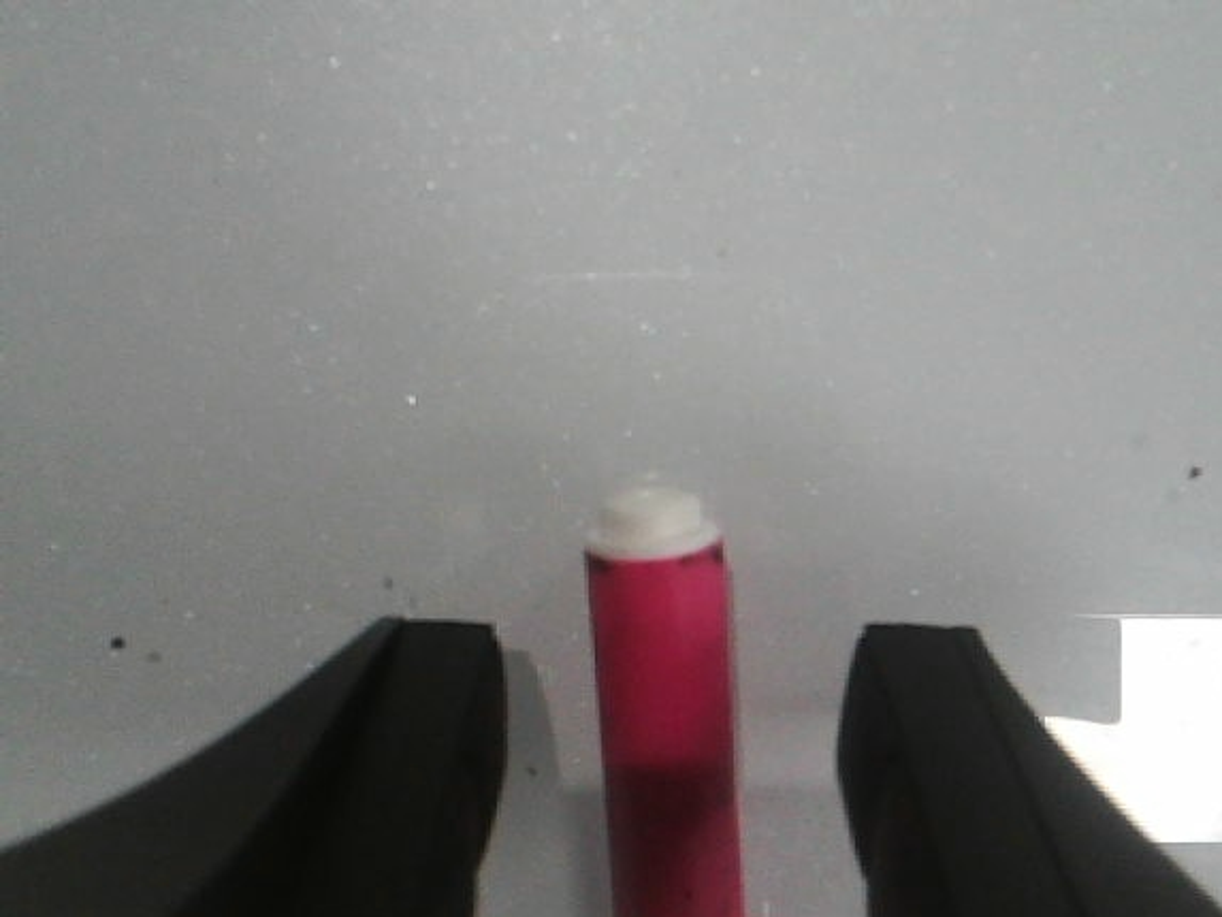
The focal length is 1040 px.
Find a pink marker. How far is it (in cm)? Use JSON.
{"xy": [655, 559], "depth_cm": 11.4}
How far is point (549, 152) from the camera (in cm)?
12.5
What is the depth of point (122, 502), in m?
0.132
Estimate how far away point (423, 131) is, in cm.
12.5
